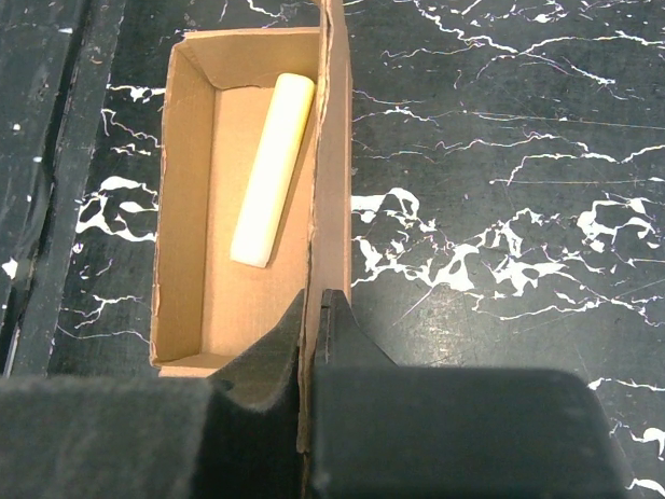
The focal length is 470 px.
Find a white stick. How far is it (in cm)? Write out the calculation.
Location: (294, 88)
Edges: (247, 263), (298, 76)
Size in the image = √((298 - 247)² + (263 - 76)²) = 194 px
True size ≈ 11.4 cm
Depth = focal length · true size / size in the image = 470 · 11.4 / 194 = 27.6 cm
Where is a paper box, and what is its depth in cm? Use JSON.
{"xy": [221, 300], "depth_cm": 27.9}
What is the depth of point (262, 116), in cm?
29.3
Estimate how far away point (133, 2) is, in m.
0.33
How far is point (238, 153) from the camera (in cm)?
29.1
